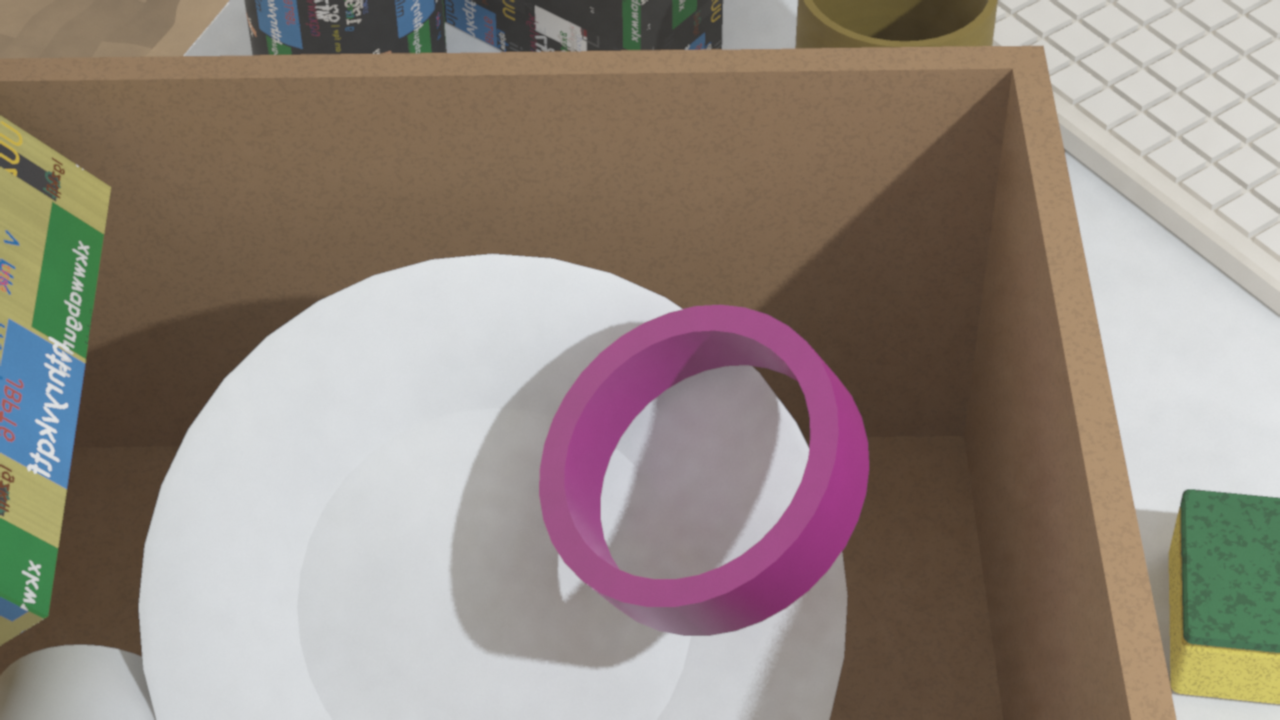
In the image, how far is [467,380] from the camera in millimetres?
753

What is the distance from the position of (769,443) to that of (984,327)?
11.7 centimetres

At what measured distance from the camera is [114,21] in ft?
6.611

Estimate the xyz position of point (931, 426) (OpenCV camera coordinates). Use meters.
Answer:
(0.102, 0.023, 0.878)

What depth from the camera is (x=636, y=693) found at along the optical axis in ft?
2.442

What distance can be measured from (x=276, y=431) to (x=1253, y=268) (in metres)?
0.386

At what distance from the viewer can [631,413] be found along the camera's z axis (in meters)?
0.743

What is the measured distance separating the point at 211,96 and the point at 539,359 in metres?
0.129

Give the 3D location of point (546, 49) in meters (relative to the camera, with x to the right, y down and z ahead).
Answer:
(-0.038, -0.126, 1.014)

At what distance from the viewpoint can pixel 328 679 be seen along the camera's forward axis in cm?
74.1

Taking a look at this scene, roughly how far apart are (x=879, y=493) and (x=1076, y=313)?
0.188 m

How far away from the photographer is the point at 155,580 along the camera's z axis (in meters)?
0.728

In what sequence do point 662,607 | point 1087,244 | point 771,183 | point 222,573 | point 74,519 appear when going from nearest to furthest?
point 662,607 < point 222,573 < point 771,183 < point 74,519 < point 1087,244

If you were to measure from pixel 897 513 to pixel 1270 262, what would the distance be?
184 mm

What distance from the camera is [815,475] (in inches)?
26.88

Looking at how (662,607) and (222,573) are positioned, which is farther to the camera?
(222,573)

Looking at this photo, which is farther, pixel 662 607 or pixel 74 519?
pixel 74 519

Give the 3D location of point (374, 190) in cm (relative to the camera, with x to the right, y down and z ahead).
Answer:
(-8.4, -5.4, 79.3)

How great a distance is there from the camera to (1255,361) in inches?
35.83

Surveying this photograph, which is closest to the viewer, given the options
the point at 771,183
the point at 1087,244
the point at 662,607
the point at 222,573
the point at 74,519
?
the point at 662,607

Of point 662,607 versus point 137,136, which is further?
point 137,136

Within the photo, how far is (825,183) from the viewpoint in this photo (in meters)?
0.794

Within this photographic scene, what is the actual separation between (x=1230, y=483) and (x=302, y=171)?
338 millimetres
